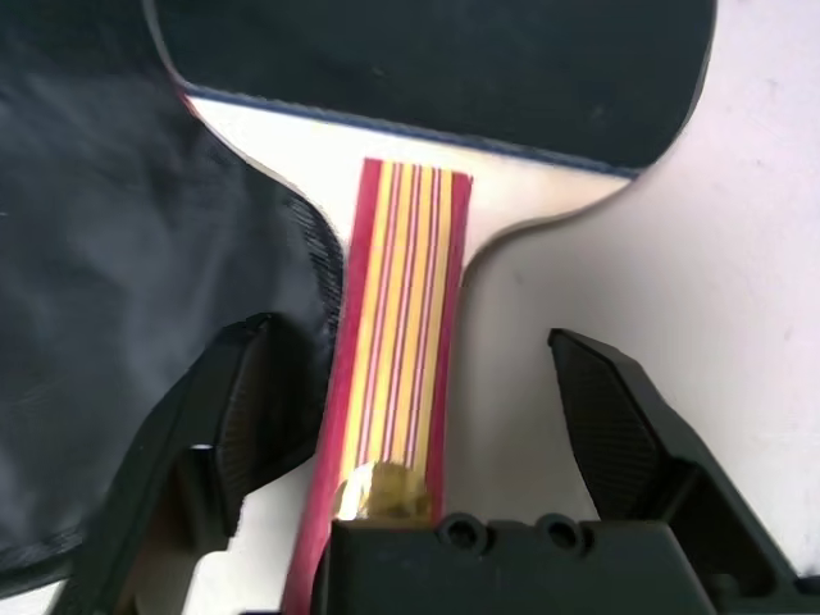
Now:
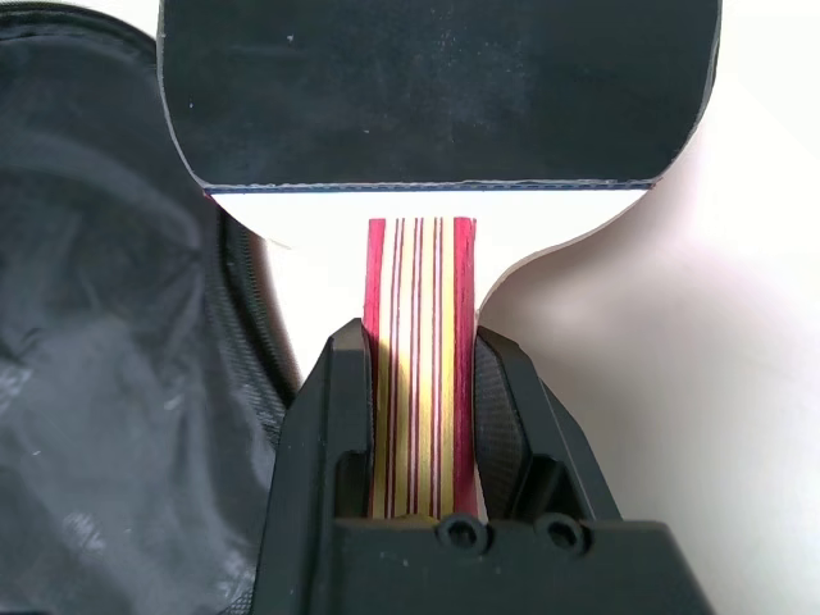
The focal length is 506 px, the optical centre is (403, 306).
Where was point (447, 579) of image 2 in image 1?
on the gripper
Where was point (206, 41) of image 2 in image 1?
out of view
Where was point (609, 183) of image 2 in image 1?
moved
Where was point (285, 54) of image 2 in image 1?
out of view
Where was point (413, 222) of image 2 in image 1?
moved
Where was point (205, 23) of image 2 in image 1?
out of view
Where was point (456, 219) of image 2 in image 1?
moved
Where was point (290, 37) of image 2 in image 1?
out of view
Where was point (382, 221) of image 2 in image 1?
moved
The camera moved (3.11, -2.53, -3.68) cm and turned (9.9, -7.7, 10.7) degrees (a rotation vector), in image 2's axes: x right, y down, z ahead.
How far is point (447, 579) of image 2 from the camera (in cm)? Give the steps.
Match in image 1: it moves with the camera, so can't triangulate
Depth by eye ≈ 6.0 cm
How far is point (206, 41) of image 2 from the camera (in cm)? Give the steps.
Match in image 1: out of view, so can't triangulate
Depth by eye ≈ 13.2 cm
